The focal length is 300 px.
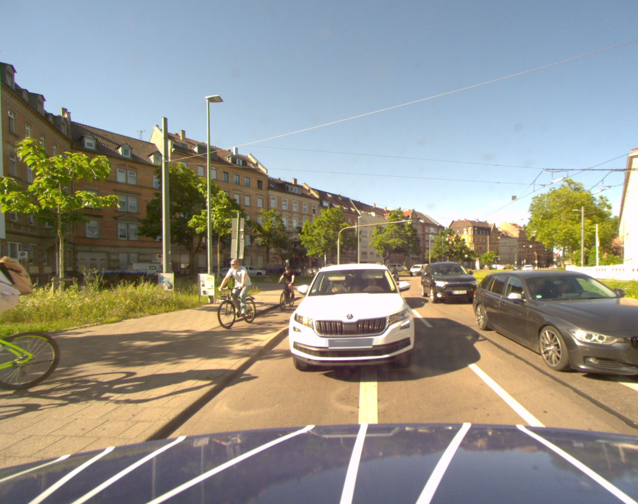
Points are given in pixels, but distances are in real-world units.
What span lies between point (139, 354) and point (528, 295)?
7509 mm

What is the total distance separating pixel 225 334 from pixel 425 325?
5337 mm

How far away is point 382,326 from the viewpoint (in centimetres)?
390

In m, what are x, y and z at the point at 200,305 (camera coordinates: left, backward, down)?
(4.67, -13.35, 2.25)

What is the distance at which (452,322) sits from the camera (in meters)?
8.22

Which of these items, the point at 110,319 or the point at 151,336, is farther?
the point at 110,319

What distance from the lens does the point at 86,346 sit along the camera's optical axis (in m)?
6.87

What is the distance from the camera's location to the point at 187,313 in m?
11.3

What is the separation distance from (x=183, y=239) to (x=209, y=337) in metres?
30.4

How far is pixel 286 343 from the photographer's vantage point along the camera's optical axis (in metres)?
4.26

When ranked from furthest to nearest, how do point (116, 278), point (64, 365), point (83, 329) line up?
1. point (116, 278)
2. point (83, 329)
3. point (64, 365)

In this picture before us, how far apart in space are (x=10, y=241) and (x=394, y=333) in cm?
3606

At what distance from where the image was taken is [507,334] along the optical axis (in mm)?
5096

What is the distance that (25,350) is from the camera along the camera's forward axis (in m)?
4.30

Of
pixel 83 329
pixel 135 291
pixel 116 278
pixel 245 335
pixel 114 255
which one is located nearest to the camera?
pixel 245 335

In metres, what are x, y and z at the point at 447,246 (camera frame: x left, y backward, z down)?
(-32.03, -70.54, -1.43)

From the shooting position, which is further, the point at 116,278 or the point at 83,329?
the point at 116,278

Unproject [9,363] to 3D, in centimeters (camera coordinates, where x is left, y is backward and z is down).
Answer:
(353, -409, 132)

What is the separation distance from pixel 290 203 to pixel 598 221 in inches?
2251

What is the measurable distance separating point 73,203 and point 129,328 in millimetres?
4562

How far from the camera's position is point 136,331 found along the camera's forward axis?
8344 mm

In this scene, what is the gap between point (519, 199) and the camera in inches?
690
